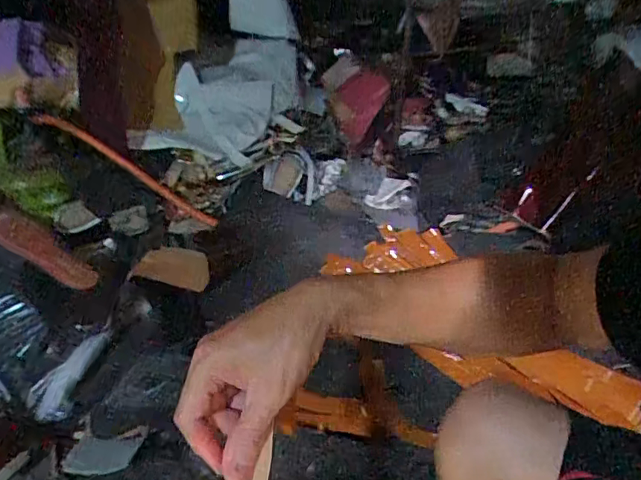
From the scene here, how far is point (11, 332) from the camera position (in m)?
0.812

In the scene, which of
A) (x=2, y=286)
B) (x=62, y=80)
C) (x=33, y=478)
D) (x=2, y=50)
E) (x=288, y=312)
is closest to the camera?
(x=288, y=312)

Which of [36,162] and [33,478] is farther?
[36,162]

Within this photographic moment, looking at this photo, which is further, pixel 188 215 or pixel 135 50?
pixel 188 215

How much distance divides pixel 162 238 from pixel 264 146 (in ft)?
1.104

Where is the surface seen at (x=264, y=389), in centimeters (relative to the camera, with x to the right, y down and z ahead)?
(-3.6, 9.8, 33.6)

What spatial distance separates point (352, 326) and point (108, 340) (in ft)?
1.971

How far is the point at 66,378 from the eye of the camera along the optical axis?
31.30 inches

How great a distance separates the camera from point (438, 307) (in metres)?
0.409

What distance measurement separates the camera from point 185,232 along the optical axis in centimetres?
113.4

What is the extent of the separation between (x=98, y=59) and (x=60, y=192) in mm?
294

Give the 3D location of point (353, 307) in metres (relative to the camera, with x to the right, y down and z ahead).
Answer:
(0.024, 0.050, 0.379)

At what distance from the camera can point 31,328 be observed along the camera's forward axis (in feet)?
2.678

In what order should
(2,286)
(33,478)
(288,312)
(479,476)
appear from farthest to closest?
(2,286) → (33,478) → (479,476) → (288,312)

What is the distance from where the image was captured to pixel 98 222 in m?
1.106

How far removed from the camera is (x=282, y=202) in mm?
1139

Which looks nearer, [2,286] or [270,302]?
[270,302]

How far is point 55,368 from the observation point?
804 mm

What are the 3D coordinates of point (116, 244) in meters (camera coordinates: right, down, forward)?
(-0.440, 0.010, 1.109)

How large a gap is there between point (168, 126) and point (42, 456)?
0.745m

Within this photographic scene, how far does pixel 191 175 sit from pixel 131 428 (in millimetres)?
610

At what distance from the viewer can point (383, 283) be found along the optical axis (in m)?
0.390

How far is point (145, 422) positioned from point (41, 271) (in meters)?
0.330
